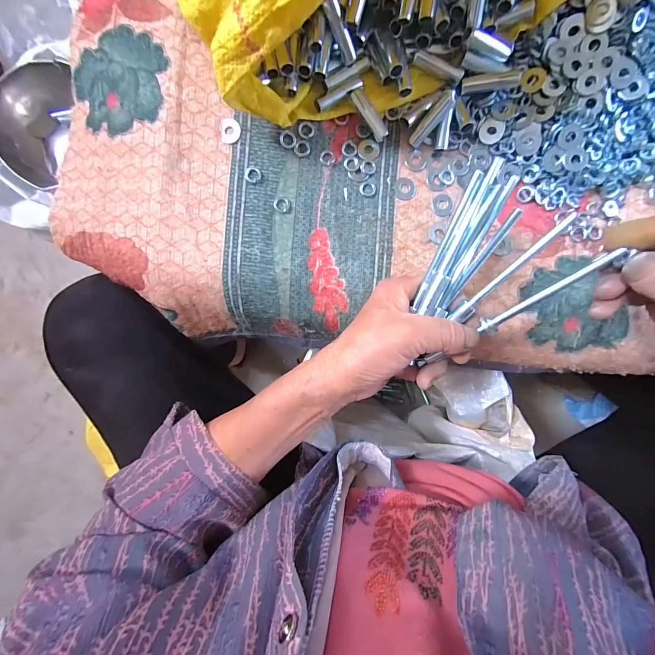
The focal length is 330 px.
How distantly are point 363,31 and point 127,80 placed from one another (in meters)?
0.196

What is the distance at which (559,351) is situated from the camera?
0.305m

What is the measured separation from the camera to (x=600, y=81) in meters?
0.256

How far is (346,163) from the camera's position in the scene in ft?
0.928

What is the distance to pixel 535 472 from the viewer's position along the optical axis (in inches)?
14.50

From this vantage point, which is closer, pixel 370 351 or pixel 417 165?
pixel 370 351

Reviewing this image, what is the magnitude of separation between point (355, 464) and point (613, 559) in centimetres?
26.1

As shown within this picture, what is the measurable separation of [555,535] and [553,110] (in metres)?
0.326

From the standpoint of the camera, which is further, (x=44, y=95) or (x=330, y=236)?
(x=44, y=95)

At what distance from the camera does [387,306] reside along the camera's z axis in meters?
0.234

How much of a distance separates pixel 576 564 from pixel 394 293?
212 millimetres

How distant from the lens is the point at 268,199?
27.9cm

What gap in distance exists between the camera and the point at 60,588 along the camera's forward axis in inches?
7.81

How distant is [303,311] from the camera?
0.293 m

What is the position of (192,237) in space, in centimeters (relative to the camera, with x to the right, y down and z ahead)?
(-11.2, -7.4, 27.4)

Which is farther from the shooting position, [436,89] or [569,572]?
[436,89]

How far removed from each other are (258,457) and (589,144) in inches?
14.48

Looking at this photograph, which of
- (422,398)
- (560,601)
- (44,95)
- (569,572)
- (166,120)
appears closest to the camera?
(560,601)

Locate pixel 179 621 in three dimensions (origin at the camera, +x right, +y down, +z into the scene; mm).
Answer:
(-82, 163, 184)

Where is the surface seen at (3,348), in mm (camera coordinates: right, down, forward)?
(-722, 47, 737)

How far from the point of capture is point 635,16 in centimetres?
24.3

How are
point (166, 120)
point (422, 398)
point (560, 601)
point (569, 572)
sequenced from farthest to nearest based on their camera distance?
1. point (422, 398)
2. point (166, 120)
3. point (569, 572)
4. point (560, 601)

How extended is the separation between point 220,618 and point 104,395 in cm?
19.2
